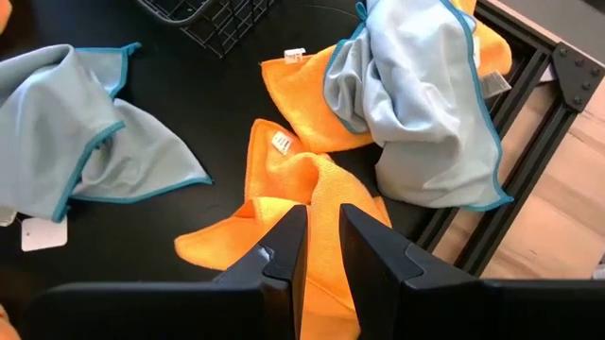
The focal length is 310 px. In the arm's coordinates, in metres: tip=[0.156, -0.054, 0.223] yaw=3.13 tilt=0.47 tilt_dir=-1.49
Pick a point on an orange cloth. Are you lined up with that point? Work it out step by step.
Orange cloth: pixel (312, 189)
Going straight down, the gripper lands at: (322, 209)
Error right in the picture ≈ -0.009 m
Error up in the picture ≈ 0.019 m
Picture right, in the arm's axes = (cos(yaw), sin(yaw)) = (cos(3.13), sin(3.13)) = (-1.000, 0.012)
Picture up, in the arm's axes = (-sin(yaw), cos(yaw)) = (-0.012, -1.000)
Move = error right * picture right + error up * picture up = -0.009 * (-1.000, 0.012) + 0.019 * (-0.012, -1.000) = (0.009, -0.019) m
Goal = tip + move = (0.156, -0.054) + (0.009, -0.019) = (0.165, -0.073) m
Distance to move = sqrt(0.009^2 + (-0.019)^2) = 0.021 m
Lined up (within 0.02 m)? 0.021 >= 0.02, so no
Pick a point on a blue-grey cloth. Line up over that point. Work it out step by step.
Blue-grey cloth: pixel (415, 85)
Going straight down, the gripper lands at: (322, 209)
Error right in the picture ≈ 0.081 m
Error up in the picture ≈ 0.107 m
Picture right, in the arm's axes = (cos(yaw), sin(yaw)) = (cos(3.13), sin(3.13)) = (-1.000, 0.012)
Picture up, in the arm's axes = (-sin(yaw), cos(yaw)) = (-0.012, -1.000)
Move = error right * picture right + error up * picture up = 0.081 * (-1.000, 0.012) + 0.107 * (-0.012, -1.000) = (-0.082, -0.106) m
Goal = tip + move = (0.156, -0.054) + (-0.082, -0.106) = (0.074, -0.160) m
Distance to move = sqrt((-0.082)^2 + (-0.106)^2) = 0.134 m
Lined up before the move (within 0.02 m)? 0.134 >= 0.02, so no
